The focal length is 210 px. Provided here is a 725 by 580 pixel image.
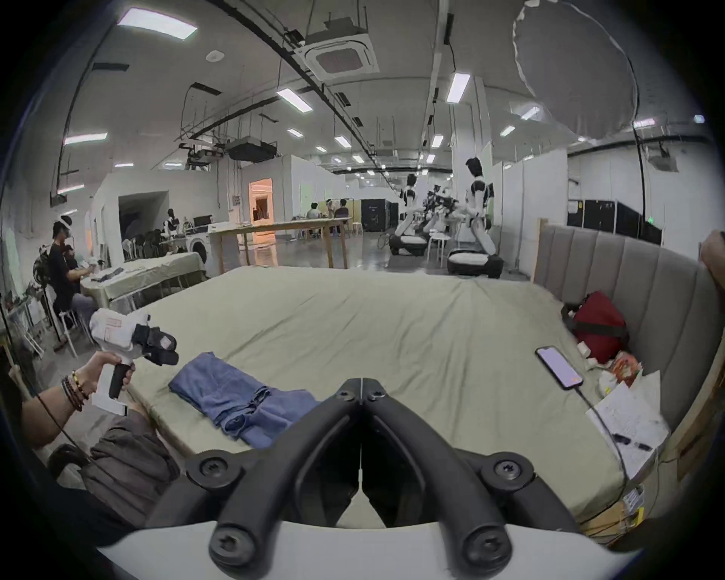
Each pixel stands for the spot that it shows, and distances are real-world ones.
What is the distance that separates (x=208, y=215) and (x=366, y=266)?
6.66 meters

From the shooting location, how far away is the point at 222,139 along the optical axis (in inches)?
205.10

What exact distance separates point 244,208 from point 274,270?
7.69 m

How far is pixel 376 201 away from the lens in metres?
7.89

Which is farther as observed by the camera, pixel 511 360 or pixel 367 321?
pixel 367 321

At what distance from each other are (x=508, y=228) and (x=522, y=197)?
2.287 ft

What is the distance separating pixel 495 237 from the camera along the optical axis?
12.321 feet

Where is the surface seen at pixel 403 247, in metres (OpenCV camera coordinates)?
(0.745, -0.785, 3.840)

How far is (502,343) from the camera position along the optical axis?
1.662ft

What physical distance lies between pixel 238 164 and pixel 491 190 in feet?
27.85

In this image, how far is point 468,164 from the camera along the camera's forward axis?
214.8 cm

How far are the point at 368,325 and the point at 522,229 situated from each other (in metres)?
3.30

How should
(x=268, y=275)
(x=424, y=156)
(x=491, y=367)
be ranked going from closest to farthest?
1. (x=491, y=367)
2. (x=268, y=275)
3. (x=424, y=156)

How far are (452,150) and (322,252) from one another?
4.67 meters

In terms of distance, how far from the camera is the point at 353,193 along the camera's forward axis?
26.651 feet

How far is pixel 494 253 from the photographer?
2.31m

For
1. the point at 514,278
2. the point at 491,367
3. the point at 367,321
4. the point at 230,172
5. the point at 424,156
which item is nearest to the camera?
the point at 491,367

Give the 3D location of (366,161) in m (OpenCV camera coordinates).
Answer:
(0.162, -5.338, 7.886)

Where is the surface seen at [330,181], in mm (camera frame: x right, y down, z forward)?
(-1344, -4613, 8311)

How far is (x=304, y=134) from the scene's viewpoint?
706.8 centimetres

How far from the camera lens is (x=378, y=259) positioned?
3.85 metres

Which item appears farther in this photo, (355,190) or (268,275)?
(355,190)

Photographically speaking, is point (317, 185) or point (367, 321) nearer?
point (367, 321)
